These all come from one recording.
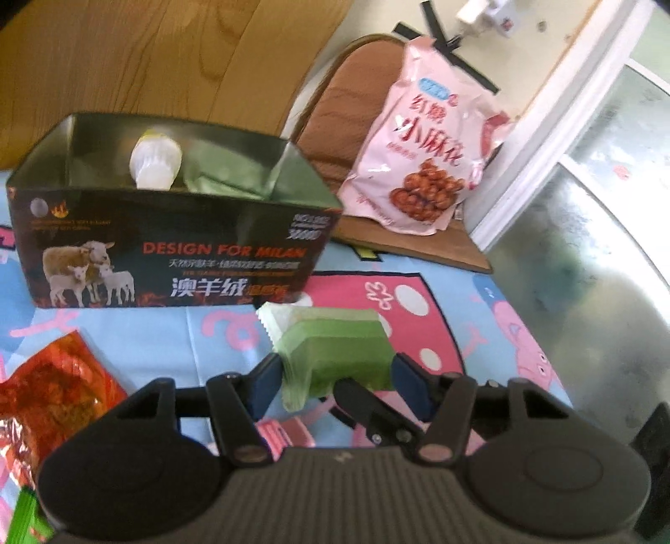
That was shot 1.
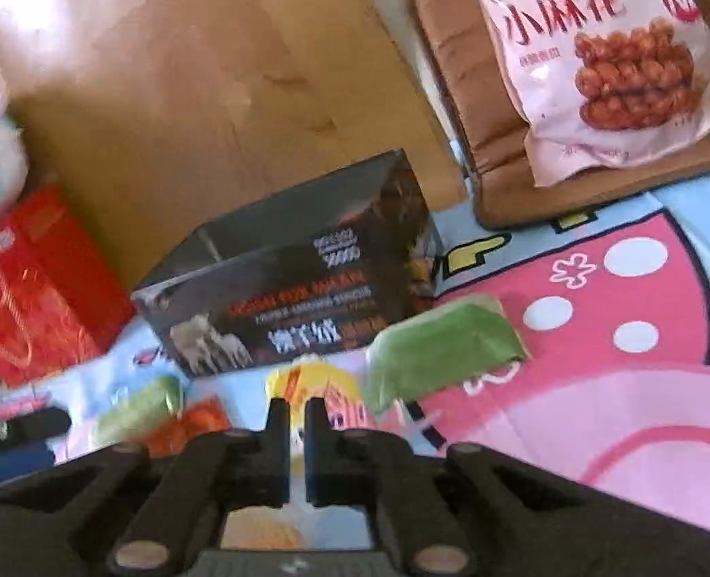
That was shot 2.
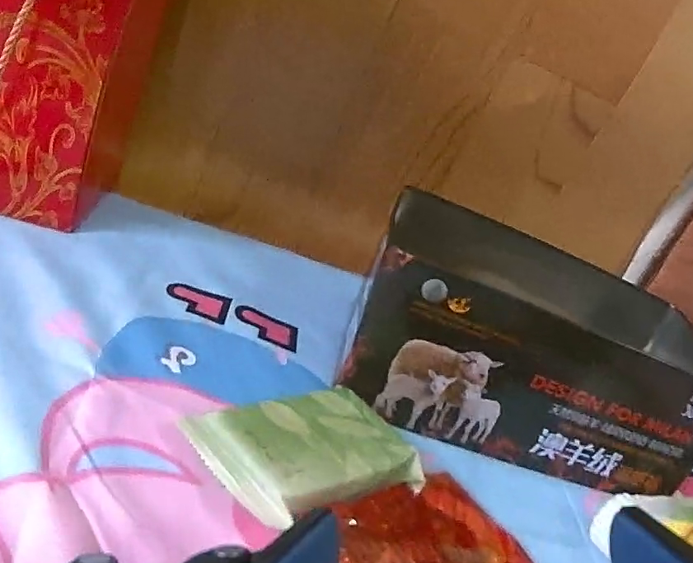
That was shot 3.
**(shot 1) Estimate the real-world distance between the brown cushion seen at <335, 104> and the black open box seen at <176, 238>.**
11 inches

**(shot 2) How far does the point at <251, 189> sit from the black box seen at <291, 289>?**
10 inches

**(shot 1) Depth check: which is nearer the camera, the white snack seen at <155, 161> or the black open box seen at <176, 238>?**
The black open box

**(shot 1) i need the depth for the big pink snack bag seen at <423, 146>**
12 inches

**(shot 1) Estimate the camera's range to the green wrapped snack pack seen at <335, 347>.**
6 inches

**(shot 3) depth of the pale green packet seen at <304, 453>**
9 inches

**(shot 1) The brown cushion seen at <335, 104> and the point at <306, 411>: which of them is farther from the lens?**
The brown cushion seen at <335, 104>

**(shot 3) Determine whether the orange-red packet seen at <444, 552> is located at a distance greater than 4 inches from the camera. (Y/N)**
Y

